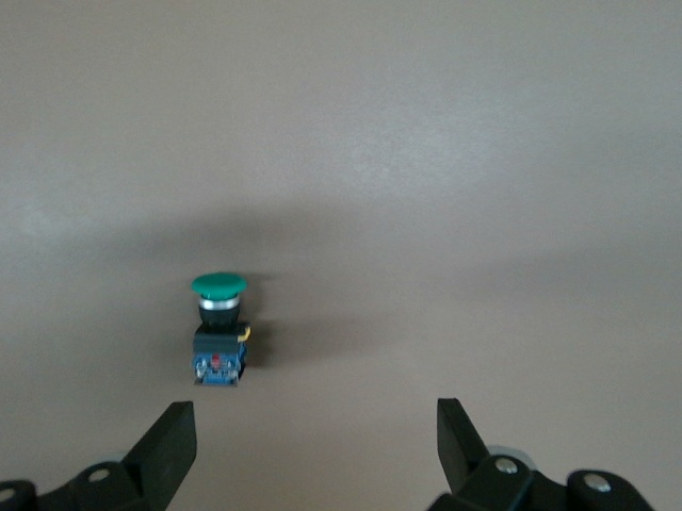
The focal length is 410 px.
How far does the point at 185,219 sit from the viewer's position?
1.007ft

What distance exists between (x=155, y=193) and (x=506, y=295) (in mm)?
278

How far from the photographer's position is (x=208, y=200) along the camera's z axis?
30.5 centimetres

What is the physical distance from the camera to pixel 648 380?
0.337 meters

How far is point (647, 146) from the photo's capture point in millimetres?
304

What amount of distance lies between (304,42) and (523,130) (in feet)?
0.558

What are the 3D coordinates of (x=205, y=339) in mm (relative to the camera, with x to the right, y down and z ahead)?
(-98, 58, 291)

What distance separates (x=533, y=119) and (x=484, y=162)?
1.82 inches

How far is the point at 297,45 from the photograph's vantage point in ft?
0.941

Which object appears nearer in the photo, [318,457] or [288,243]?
[288,243]

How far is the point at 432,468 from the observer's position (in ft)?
1.140

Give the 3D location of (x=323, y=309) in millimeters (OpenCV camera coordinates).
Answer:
(-16, 40, 321)

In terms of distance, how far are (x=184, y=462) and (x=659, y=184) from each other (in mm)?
361

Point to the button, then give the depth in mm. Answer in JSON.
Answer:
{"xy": [220, 331], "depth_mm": 294}

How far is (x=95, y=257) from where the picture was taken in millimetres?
310

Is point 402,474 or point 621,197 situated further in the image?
point 402,474

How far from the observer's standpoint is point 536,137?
301 millimetres
